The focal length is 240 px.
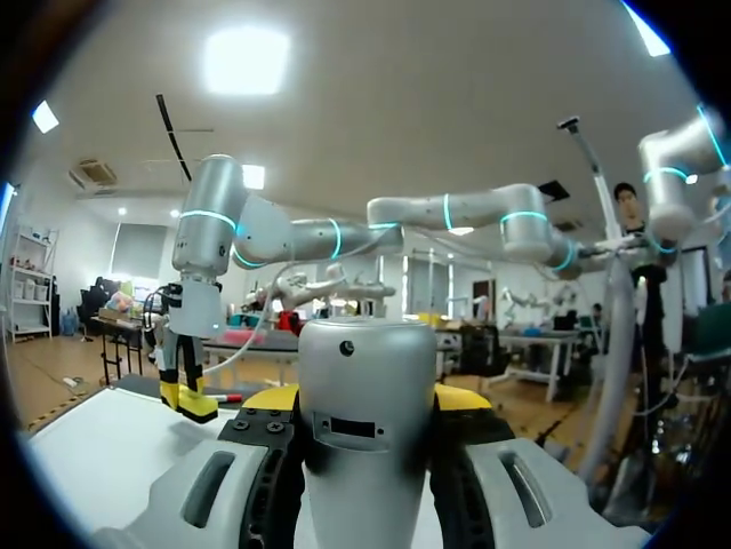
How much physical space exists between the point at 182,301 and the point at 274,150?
261.6 cm

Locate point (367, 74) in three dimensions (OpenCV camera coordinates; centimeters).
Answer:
(-2.9, -154.8, 130.8)

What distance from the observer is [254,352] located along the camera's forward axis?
1226 millimetres

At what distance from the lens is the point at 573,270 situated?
0.597 m

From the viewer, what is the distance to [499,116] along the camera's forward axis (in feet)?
4.944

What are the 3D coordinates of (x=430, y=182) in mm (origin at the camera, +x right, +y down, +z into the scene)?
(761, -1300, 2881)

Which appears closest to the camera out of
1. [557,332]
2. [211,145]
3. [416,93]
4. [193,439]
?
[193,439]

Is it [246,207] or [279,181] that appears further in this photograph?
[279,181]

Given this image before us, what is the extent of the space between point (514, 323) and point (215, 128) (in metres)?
4.746

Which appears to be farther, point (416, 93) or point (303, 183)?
point (303, 183)

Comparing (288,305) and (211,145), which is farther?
(211,145)

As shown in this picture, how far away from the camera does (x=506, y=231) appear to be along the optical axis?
0.512 meters

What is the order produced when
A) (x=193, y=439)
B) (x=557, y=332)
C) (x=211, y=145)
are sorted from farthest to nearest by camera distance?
(x=557, y=332), (x=211, y=145), (x=193, y=439)

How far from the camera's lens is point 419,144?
2144 mm

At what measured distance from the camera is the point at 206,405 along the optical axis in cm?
27.3

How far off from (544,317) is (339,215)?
383.2 centimetres

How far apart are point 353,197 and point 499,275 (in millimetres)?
3507

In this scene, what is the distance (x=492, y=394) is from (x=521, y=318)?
61.06 inches

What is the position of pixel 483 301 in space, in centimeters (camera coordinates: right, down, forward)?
(251.5, 41.1, 500.1)

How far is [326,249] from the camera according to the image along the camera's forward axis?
54.1 centimetres

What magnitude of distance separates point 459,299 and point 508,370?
2.037 meters

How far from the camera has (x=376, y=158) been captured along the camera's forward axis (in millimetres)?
2451

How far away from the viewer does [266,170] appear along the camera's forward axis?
2641 millimetres
